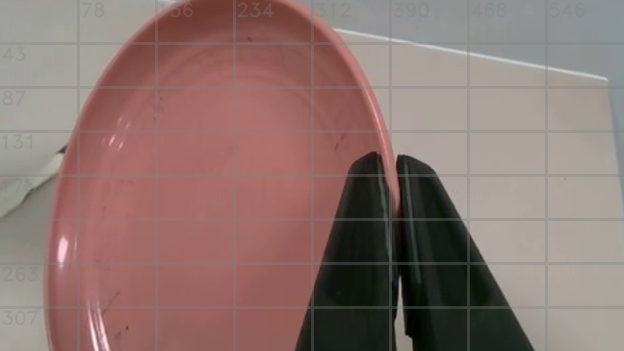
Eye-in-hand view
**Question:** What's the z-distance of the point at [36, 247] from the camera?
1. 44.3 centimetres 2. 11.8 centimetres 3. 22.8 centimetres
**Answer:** 1

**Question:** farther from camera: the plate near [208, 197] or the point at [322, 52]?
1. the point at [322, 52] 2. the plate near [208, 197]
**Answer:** 2

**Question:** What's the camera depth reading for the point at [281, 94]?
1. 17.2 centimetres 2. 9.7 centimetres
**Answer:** 1

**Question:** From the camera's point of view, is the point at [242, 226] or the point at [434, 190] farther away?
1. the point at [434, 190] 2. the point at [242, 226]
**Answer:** 2

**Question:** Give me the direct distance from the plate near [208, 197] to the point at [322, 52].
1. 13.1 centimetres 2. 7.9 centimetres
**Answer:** 2

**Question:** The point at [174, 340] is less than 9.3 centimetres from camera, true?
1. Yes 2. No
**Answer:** 2

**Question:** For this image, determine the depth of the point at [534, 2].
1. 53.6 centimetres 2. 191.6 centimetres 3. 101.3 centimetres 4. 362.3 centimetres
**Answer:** 1

